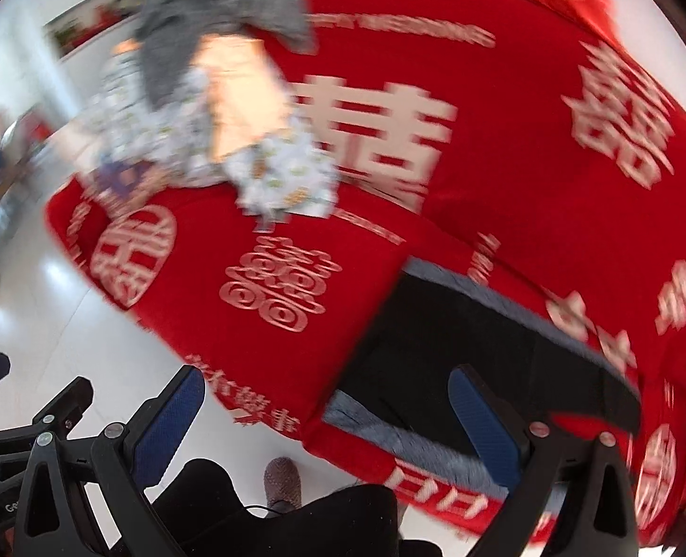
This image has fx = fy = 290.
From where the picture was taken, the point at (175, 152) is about 0.50 meters away.
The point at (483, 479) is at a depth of 0.35 meters.
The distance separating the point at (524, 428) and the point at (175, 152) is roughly 0.68 meters.
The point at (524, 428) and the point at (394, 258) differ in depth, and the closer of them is the point at (524, 428).
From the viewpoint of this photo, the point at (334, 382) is 0.45 meters away.
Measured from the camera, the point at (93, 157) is 0.45 meters away.
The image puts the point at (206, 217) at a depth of 0.59 meters.
